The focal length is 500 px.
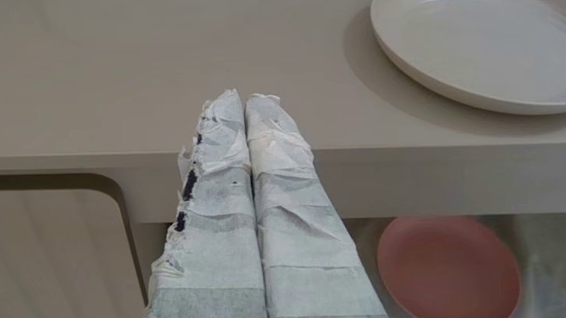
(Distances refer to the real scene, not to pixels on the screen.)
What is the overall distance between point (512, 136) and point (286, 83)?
0.162 meters

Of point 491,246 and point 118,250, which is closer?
point 118,250

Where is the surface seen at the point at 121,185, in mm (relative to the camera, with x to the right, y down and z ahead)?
(-118, 19, 357)

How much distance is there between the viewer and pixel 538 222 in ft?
2.806

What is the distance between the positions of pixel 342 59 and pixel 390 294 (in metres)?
0.414

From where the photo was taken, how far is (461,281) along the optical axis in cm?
78.2

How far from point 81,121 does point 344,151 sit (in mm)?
191

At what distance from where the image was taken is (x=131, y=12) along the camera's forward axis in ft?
1.472

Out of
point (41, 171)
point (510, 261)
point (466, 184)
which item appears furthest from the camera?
point (510, 261)

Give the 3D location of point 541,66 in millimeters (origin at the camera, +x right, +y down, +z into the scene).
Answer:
(202, -74, 432)

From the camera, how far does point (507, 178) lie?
397mm

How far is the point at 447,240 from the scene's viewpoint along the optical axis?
820 millimetres

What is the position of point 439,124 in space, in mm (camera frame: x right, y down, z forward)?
(109, -25, 379)

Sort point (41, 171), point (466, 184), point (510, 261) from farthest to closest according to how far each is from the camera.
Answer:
point (510, 261), point (466, 184), point (41, 171)

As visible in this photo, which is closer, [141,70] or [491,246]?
[141,70]

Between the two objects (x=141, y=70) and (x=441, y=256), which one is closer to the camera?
(x=141, y=70)

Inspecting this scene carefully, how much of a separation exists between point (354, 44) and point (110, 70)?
20.5 cm

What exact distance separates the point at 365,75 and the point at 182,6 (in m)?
0.182

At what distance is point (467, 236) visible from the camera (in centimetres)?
82.0

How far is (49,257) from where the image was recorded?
1.309 feet

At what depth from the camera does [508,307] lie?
0.749m

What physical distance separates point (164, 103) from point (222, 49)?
8.0 cm

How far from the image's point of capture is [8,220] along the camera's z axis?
1.175ft
